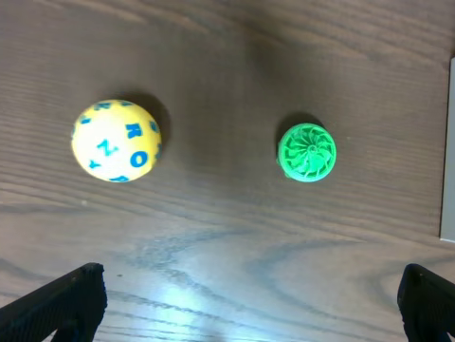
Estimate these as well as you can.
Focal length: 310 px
**L/R offset to the yellow ball from the tips?**
left by 0.093 m

**Along the tool's pointing axis, how far past the tip is the yellow ball?**
0.135 m

